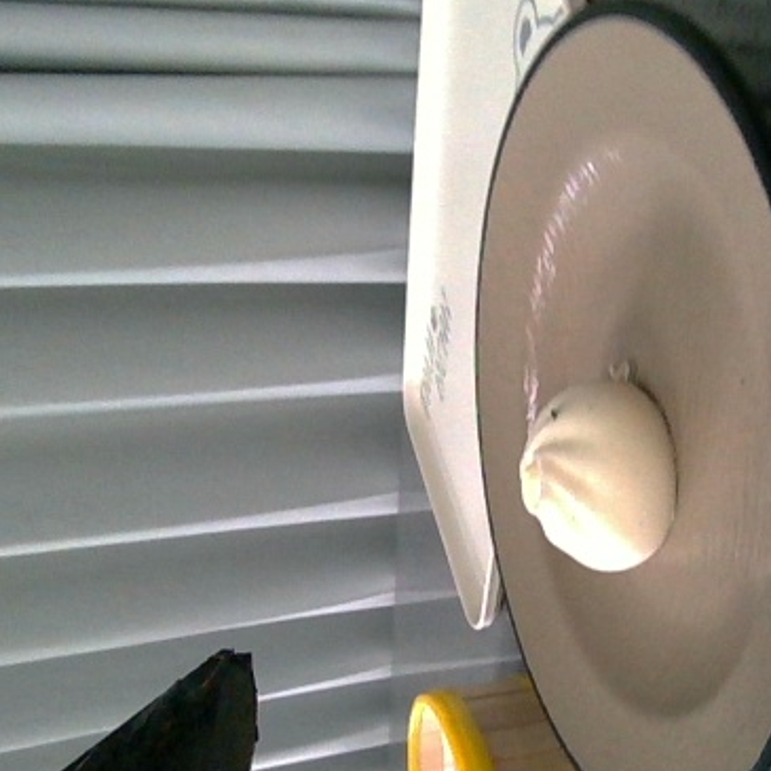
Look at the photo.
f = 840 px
Can you confirm the jaws are lined up with the plate @ (719, 286) to within 2 cm?
No
After a 6 cm push forward along its pointing axis, is the end effector still shy of the plate @ (719, 286)?
Yes
